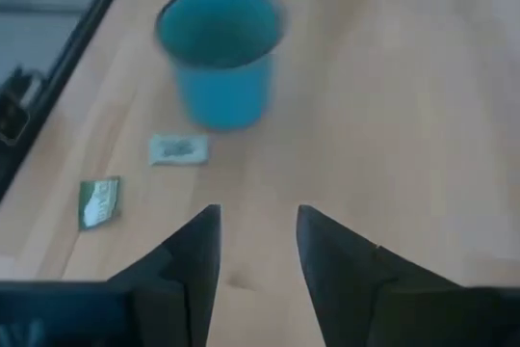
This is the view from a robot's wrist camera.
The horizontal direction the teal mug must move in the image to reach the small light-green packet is left.
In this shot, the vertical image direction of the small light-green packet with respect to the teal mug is down.
